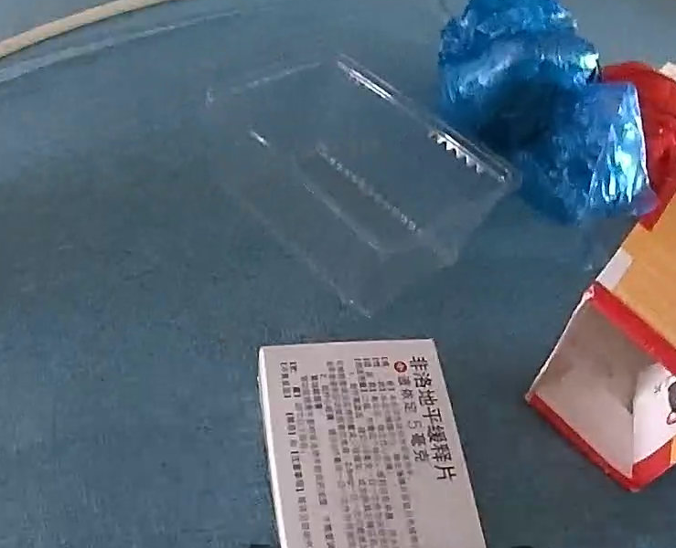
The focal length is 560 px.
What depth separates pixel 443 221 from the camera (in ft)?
0.590

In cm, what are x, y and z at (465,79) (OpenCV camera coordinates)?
(4.3, -7.1, 18.9)

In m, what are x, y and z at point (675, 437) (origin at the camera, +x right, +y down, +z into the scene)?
(0.084, 0.037, 0.116)

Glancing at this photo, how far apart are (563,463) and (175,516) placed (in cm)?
9.9

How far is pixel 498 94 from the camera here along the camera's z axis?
18.2 centimetres

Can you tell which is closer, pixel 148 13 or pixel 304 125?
pixel 304 125

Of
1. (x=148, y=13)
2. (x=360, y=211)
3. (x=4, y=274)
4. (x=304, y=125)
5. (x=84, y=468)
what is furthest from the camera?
(x=148, y=13)

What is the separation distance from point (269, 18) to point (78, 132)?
115 millimetres

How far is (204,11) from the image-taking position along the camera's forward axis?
0.255m

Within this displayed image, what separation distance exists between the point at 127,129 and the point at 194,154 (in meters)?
0.031

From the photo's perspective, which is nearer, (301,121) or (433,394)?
(433,394)

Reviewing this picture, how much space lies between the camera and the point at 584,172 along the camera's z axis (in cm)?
17.1

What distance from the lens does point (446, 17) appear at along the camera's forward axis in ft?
0.938

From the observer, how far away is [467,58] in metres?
0.189

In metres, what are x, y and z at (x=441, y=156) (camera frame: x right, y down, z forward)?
(0.037, -0.044, 0.202)

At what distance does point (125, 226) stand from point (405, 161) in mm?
97

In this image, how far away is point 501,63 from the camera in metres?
0.176

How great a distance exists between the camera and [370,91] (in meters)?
0.222

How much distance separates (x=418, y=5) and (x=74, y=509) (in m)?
0.293

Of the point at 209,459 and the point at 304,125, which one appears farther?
the point at 304,125

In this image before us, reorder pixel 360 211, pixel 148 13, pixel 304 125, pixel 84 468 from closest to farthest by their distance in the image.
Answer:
pixel 84 468
pixel 360 211
pixel 304 125
pixel 148 13

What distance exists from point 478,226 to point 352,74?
94 millimetres

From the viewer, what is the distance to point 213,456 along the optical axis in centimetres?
12.2
